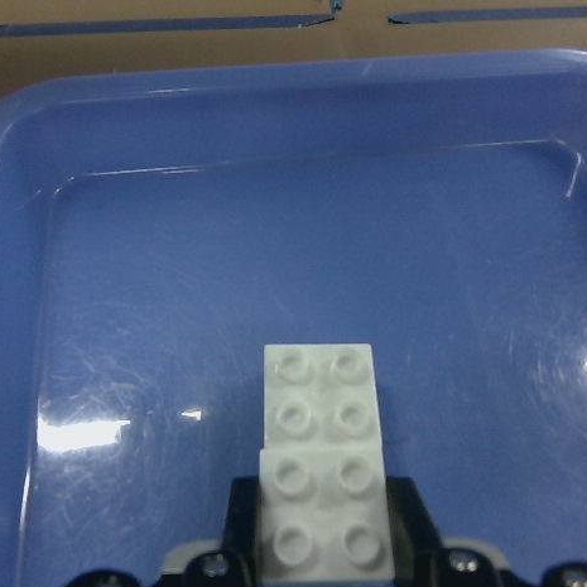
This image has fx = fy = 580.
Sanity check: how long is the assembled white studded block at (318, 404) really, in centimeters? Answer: 6.4
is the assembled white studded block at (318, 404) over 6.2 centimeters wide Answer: no
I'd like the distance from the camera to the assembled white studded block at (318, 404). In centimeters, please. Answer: 16.5
